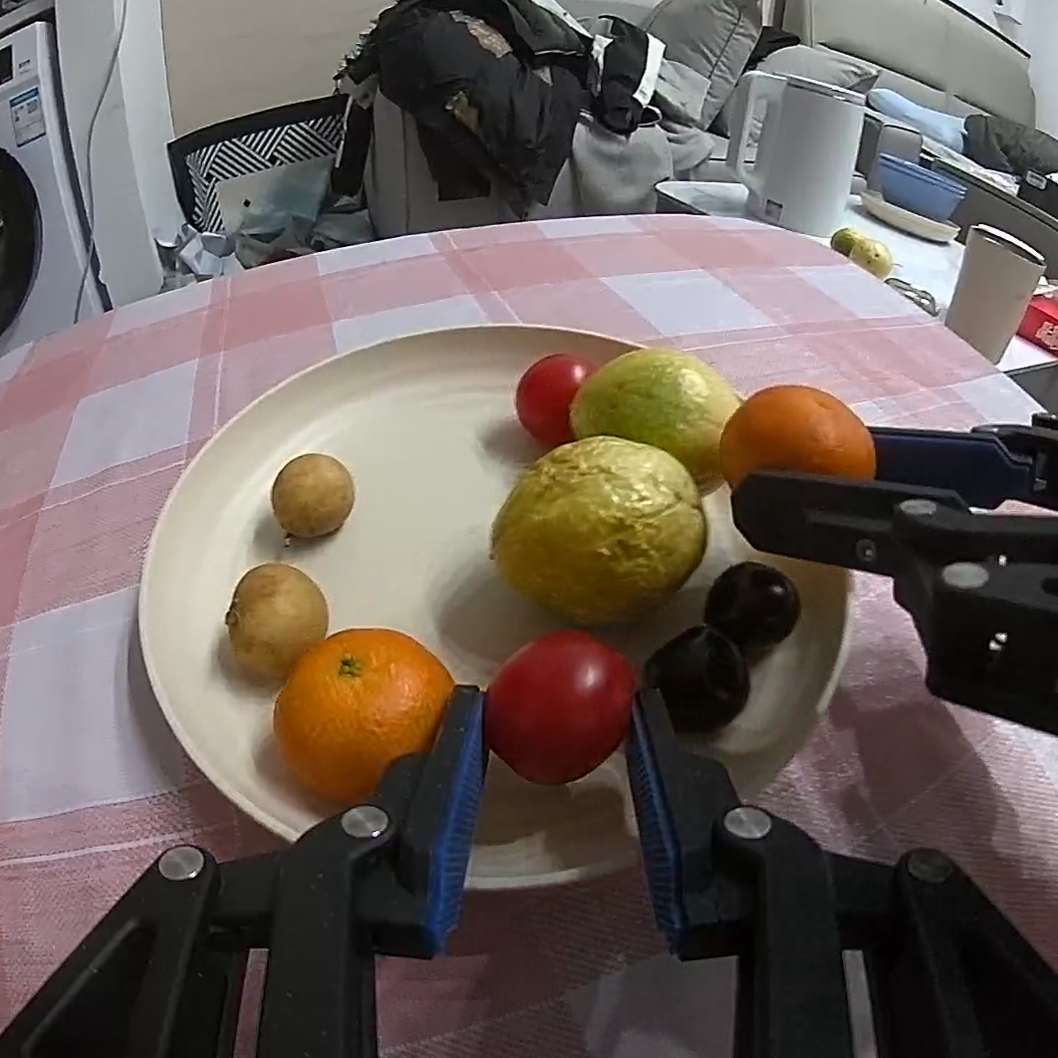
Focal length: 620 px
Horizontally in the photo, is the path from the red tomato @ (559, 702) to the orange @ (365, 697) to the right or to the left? Left.
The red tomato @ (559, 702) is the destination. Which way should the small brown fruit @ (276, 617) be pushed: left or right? Right.
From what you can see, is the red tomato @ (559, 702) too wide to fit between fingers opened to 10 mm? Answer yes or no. Yes.
